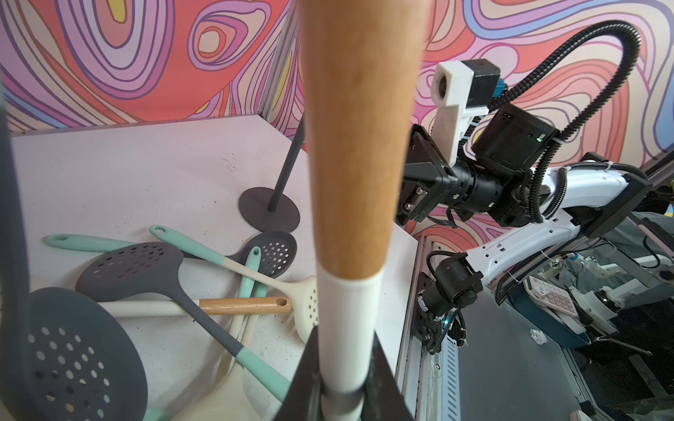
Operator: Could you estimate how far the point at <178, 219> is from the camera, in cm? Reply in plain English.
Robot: Relative to the camera, the point at <178, 219> sits at a depth of 41cm.
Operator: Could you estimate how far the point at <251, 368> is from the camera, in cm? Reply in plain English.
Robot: Relative to the camera, the point at <251, 368> sits at a depth of 26cm.
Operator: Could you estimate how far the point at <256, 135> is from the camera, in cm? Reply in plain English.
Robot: Relative to the camera, the point at <256, 135> sits at a depth of 75cm.
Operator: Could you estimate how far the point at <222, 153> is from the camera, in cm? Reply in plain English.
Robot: Relative to the camera, the point at <222, 153> sits at a depth of 60cm.
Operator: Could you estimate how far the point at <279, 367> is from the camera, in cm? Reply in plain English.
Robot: Relative to the camera, the point at <279, 367> sits at a depth of 33cm.
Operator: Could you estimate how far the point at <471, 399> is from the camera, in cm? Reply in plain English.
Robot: Relative to the camera, the point at <471, 399> sits at a depth of 45cm.
